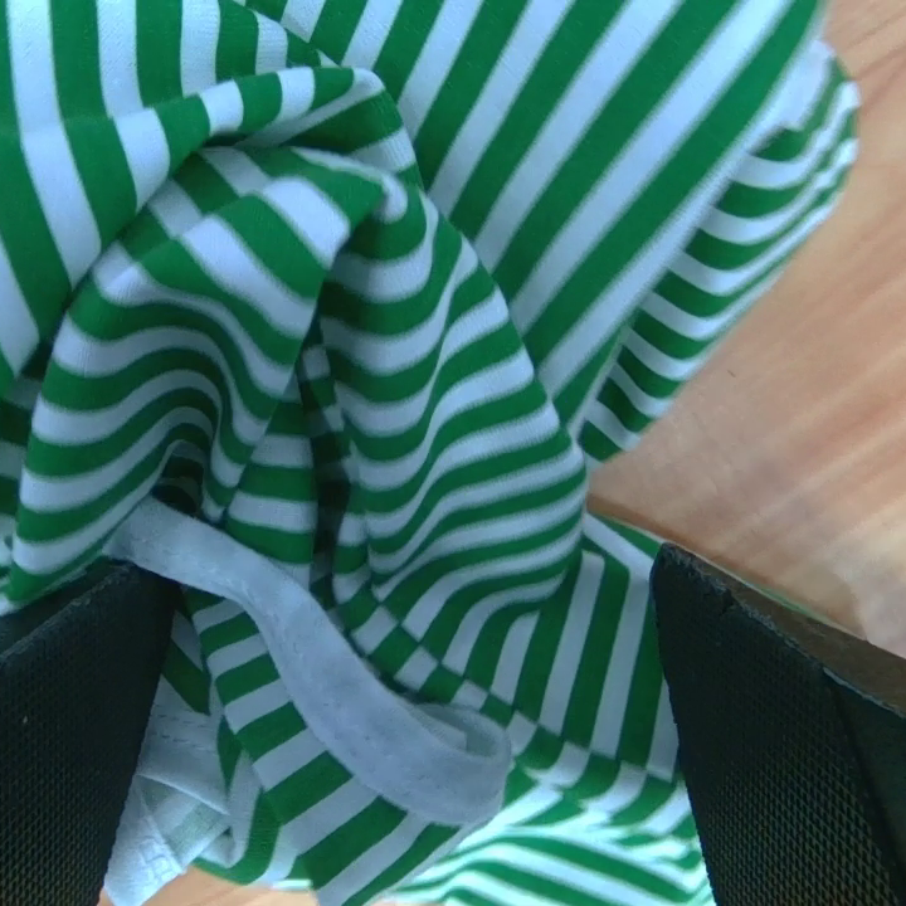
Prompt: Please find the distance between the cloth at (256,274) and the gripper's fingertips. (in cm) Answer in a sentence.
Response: The Euclidean distance from the gripper fingertips to the cloth is 6.8 cm.

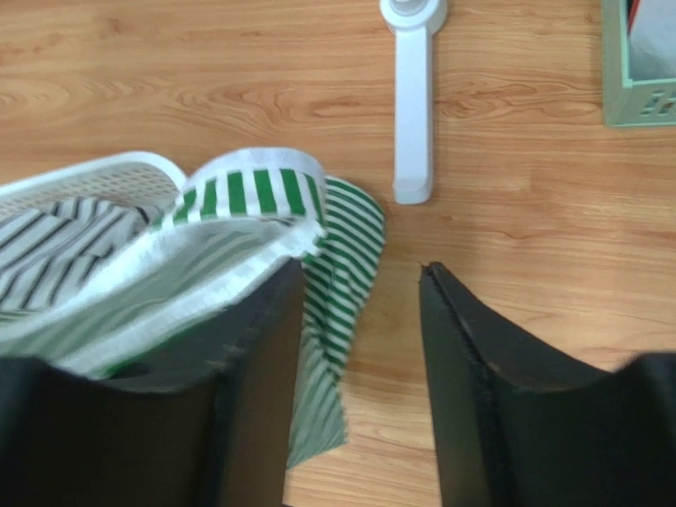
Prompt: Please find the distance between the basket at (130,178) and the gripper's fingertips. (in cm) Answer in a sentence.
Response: The Euclidean distance from the gripper fingertips to the basket at (130,178) is 41.1 cm.

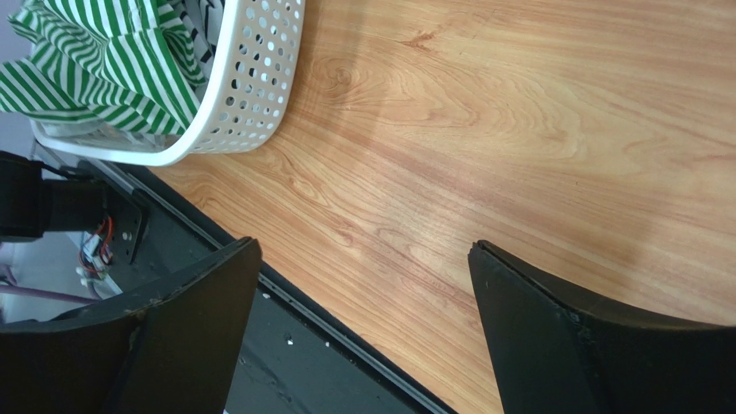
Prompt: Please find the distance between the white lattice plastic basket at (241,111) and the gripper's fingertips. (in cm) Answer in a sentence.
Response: The Euclidean distance from the gripper fingertips to the white lattice plastic basket is 15.7 cm.

